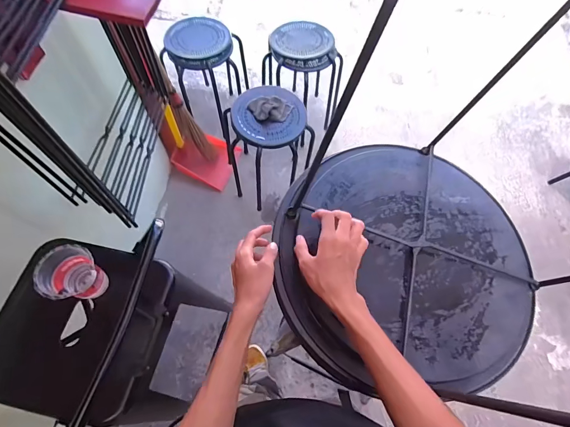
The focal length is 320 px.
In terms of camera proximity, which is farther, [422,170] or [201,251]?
[201,251]

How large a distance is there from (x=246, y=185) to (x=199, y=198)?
241 millimetres

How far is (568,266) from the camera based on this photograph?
151.8 centimetres

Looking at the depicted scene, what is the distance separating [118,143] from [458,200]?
0.87 meters

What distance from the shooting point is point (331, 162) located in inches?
25.45

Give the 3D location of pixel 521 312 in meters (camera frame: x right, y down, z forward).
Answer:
(0.399, 0.167, 0.544)

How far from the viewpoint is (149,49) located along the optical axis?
2.976ft

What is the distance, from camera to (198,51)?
4.475 ft

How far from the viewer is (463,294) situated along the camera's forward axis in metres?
0.54

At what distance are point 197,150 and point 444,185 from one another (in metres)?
1.23

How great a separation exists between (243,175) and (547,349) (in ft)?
5.03

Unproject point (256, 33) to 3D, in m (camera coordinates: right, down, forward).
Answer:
(-0.204, -1.273, 2.286)

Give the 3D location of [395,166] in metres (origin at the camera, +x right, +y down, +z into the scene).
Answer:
(0.217, -0.092, 0.634)

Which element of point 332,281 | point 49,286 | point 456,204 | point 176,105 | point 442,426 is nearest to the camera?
point 442,426

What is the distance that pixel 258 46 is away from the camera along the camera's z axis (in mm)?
2182

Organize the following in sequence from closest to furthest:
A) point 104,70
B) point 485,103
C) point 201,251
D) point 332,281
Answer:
1. point 332,281
2. point 104,70
3. point 201,251
4. point 485,103

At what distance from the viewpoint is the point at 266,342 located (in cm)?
130.8

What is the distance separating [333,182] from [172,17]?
2.33 m

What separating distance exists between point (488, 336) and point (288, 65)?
1.28 metres

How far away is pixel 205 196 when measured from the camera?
1.56 meters

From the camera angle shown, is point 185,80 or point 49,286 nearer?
point 49,286

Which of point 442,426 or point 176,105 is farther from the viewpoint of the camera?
point 176,105

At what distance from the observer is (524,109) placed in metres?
1.93
